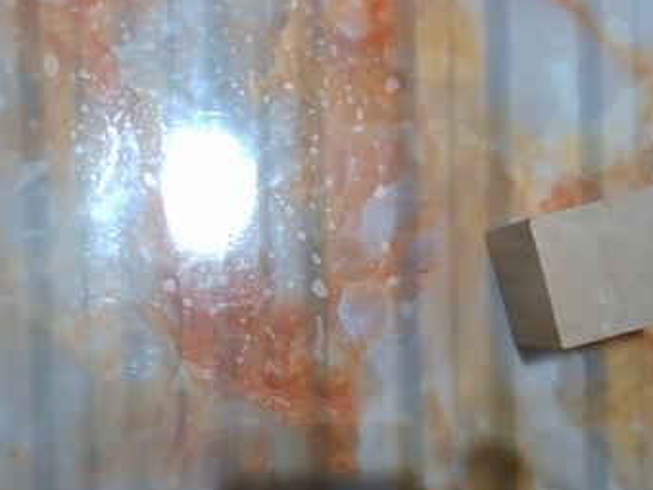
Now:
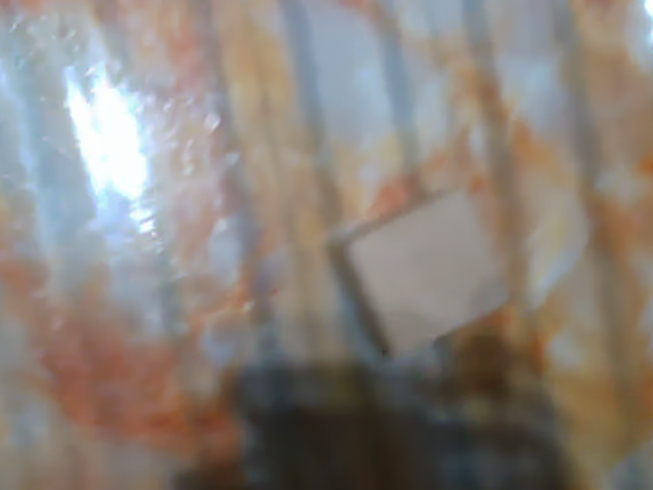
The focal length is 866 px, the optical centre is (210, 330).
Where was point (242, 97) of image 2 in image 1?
[430, 65]
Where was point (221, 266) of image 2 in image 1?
[373, 234]
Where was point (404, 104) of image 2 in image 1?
[595, 104]
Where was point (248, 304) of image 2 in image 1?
[393, 279]
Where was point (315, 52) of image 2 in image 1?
[514, 34]
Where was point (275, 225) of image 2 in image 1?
[438, 203]
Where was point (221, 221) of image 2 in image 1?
[382, 188]
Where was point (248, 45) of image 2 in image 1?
[447, 14]
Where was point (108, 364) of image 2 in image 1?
[236, 312]
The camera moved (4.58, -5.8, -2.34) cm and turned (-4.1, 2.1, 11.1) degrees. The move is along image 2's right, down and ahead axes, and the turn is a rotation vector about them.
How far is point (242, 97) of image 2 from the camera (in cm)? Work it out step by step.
Same point in image 1: (430, 65)
Lens distortion: small
Corrected for the turn = (430, 65) rotated by (4.1, -2.1, -11.1) degrees = (340, -37)
Parallax in y = -37 - 97 = -134 px
Pixels from centre = -37 - 330 = -367 px
Depth = (focal length * move down - pixels from centre * move ahead) / parallax = (866 * (-5.8) - (-367) * (-2.34)) / (-134) = (-5022.8 - 858.78) / (-134) = -5881.58 / (-134) = 43.9 cm
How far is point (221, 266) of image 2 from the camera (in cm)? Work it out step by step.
Same point in image 1: (373, 234)
Lens distortion: small
Corrected for the turn = (373, 234) rotated by (4.1, -2.1, -11.1) degrees = (315, 145)
Parallax in y = 145 - 266 = -121 px
Pixels from centre = 145 - 330 = -185 px
Depth = (focal length * move down - pixels from centre * move ahead) / parallax = (866 * (-5.8) - (-185) * (-2.34)) / (-121) = (-5022.8 - 432.9) / (-121) = -5455.7 / (-121) = 45.1 cm
